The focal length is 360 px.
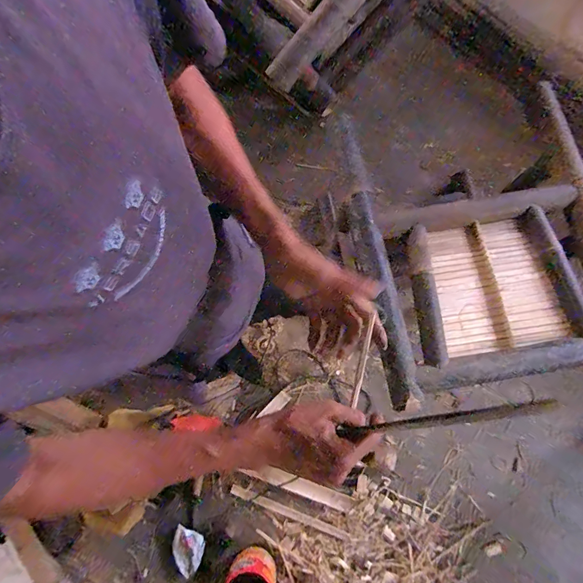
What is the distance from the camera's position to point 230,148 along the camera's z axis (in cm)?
40.4

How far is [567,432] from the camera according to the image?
1.143 m

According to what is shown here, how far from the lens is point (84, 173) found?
198mm

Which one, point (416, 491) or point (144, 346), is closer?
point (144, 346)

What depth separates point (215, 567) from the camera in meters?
1.065

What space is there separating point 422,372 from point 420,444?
49.8cm

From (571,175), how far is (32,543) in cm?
171.9

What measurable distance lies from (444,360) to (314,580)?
0.786 m

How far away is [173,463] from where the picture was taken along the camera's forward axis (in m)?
1.115

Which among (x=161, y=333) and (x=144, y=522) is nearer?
(x=161, y=333)

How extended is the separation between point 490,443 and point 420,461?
0.240 m

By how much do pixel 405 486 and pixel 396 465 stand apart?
2.81 inches

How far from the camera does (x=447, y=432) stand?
1.175m

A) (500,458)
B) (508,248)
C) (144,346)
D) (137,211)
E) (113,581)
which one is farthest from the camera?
(500,458)

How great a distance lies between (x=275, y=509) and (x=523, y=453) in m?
0.816

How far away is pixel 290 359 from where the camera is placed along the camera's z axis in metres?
0.414

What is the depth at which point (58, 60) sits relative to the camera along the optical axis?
0.171m

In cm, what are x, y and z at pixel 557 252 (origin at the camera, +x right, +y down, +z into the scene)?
(62.7, -9.3, 85.2)

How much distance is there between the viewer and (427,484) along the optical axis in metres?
1.151

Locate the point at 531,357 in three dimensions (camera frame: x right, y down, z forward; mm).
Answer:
(546, 150, 820)

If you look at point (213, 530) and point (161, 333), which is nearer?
point (161, 333)

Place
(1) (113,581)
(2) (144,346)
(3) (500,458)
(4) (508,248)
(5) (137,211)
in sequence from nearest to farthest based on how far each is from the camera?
(5) (137,211), (2) (144,346), (4) (508,248), (1) (113,581), (3) (500,458)

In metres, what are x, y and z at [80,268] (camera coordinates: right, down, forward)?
(-0.130, -0.014, 0.222)
